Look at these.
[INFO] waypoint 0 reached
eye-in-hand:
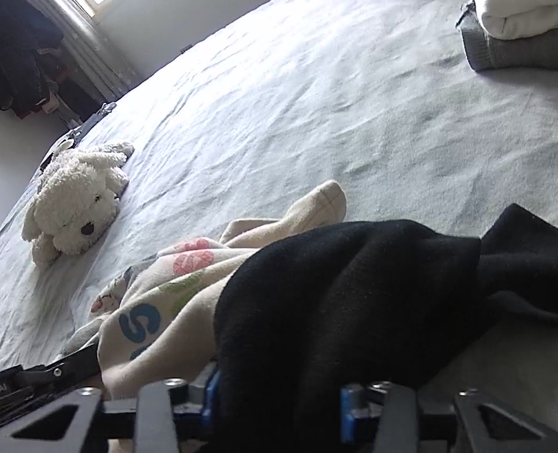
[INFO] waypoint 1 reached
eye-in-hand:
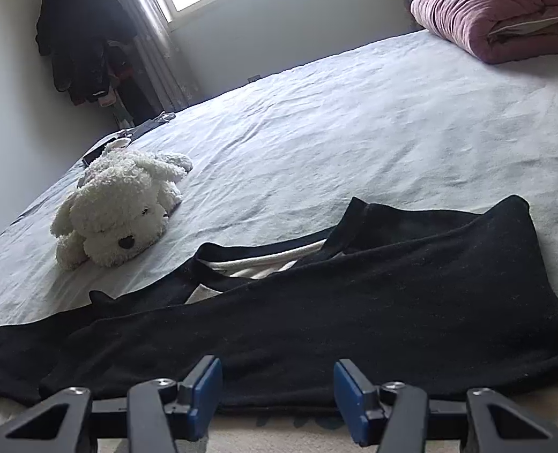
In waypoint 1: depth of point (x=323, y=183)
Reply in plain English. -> In camera coordinates, point (x=323, y=183) has a depth of 43.8cm.
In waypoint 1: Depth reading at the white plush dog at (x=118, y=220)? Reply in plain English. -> The range from the camera to the white plush dog at (x=118, y=220) is 45.9cm.
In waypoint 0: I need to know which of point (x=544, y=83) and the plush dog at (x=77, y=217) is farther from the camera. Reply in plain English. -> Out of point (x=544, y=83) and the plush dog at (x=77, y=217), the one further from the camera is the plush dog at (x=77, y=217).
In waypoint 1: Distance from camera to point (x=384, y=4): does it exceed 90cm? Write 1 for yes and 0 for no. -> 1
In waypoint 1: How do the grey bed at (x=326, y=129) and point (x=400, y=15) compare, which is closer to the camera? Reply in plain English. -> Of the grey bed at (x=326, y=129) and point (x=400, y=15), the shallower in depth is the grey bed at (x=326, y=129).
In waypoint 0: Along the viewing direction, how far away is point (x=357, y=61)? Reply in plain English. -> The depth of point (x=357, y=61) is 45.3cm.
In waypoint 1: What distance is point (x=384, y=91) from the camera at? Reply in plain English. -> From the lens, point (x=384, y=91) is about 67.5cm away.
